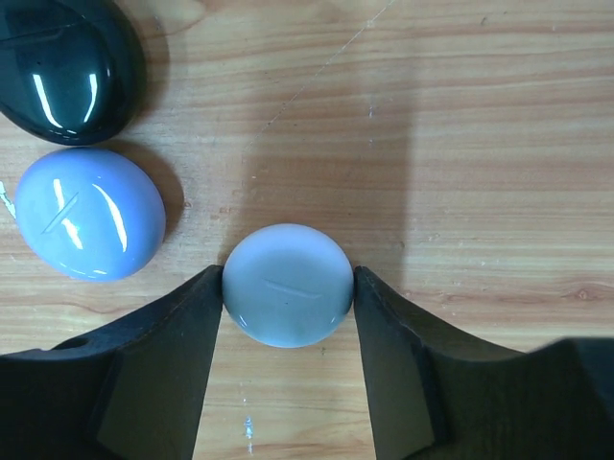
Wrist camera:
- What's the camera-distance offset of the surface at x=238, y=360 beyond the surface at x=160, y=87? Tell me briefly.
- It's 0.044 m farther away.
- the surface at x=92, y=16 or the surface at x=249, y=121 nearer to camera
Tell me briefly.
- The surface at x=92, y=16, I think.
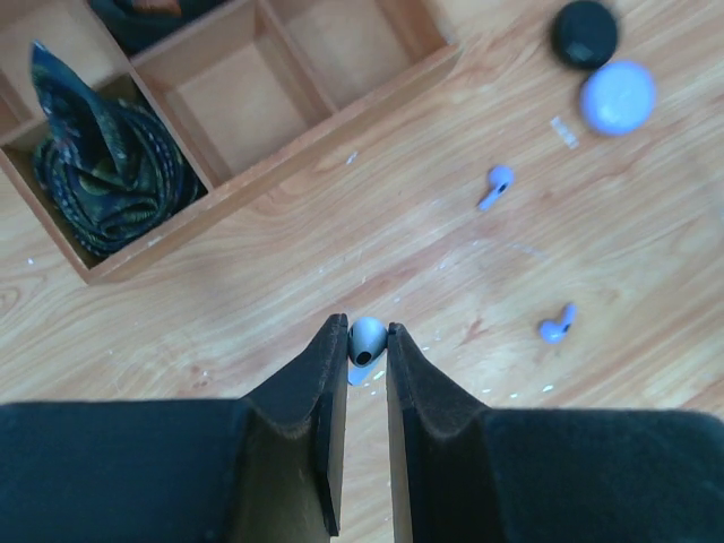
- the surface at x=321, y=511 or the surface at x=464, y=265 nearer to camera
Tell me briefly.
- The surface at x=321, y=511, I think.
